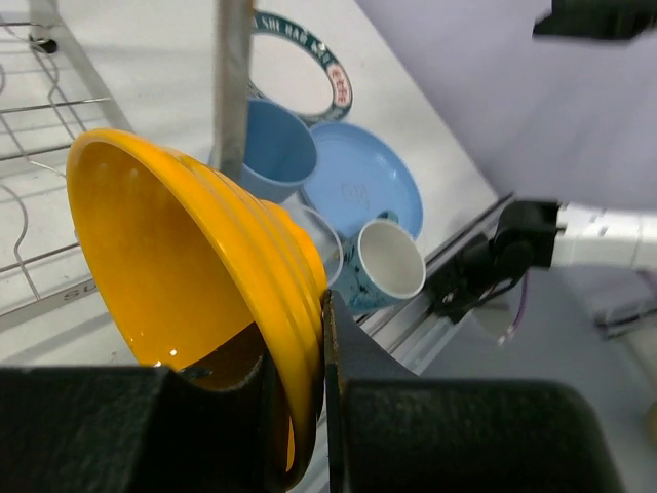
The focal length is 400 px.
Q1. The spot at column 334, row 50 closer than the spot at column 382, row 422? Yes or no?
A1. No.

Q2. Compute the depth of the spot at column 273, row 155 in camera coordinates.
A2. 37.9 cm.

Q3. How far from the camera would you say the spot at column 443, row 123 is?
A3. 77.8 cm.

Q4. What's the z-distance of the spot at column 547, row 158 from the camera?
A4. 72.6 cm.

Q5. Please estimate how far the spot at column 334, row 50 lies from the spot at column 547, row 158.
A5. 42.9 cm.

